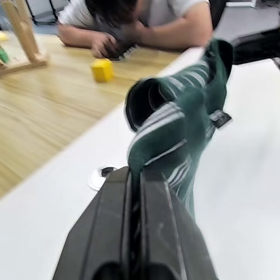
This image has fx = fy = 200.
[INFO] the T-shirt located at column 178, row 129 observed depth (centimetres): 9.9
[INFO] pixel column 152, row 194 observed depth (centimetres): 6.8
[INFO] depth of pixel column 265, row 52 (centimetres): 27.9
